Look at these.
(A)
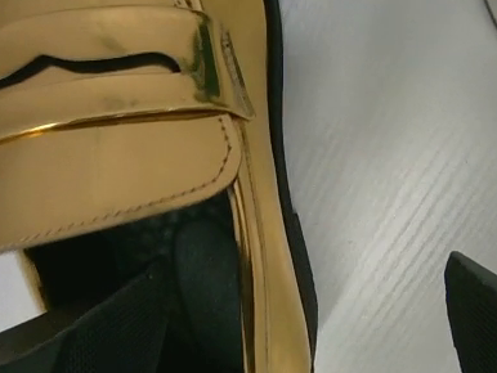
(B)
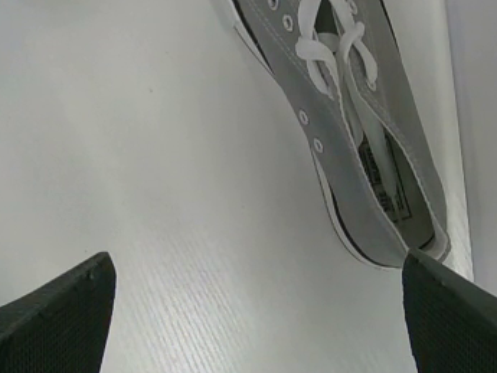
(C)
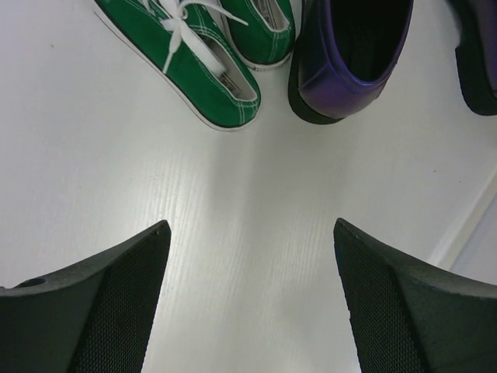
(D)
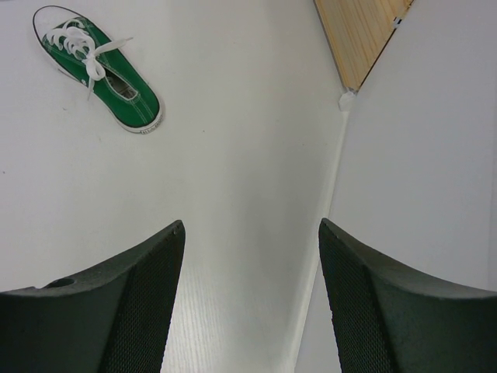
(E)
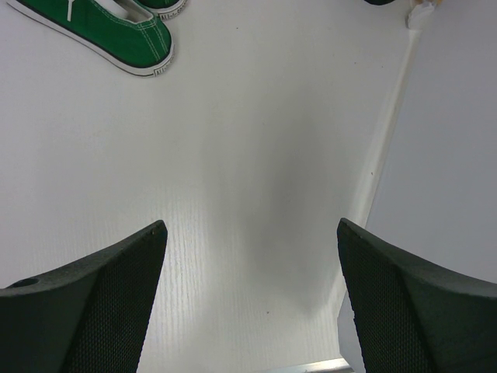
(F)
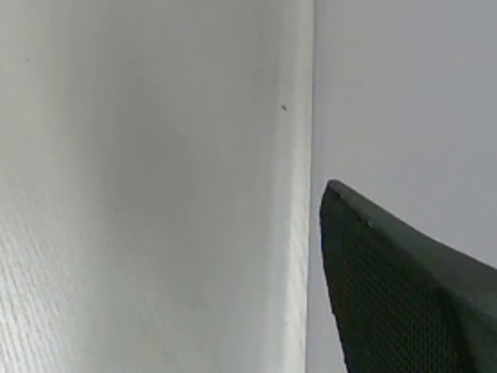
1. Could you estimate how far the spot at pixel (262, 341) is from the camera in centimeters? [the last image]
The depth is 38.9 cm.
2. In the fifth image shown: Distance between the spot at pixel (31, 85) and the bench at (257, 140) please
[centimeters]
Straight line: 25.3 cm.
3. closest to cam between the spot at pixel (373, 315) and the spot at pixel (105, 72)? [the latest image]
Going with the spot at pixel (373, 315).
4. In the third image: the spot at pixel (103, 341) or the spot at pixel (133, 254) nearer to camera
Should be the spot at pixel (103, 341).
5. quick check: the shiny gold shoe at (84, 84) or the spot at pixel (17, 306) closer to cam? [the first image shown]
The shiny gold shoe at (84, 84) is nearer the lens.
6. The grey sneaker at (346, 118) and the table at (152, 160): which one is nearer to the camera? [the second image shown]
I'd say the grey sneaker.
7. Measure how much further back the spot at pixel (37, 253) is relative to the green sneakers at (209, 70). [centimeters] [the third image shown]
4.2 cm, approximately.
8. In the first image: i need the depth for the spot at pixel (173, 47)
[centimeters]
Approximately 13.7 cm.
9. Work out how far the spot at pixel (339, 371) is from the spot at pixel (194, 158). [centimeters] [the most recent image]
13.6 cm or so.
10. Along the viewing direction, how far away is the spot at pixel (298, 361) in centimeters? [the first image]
It's about 17.4 cm away.
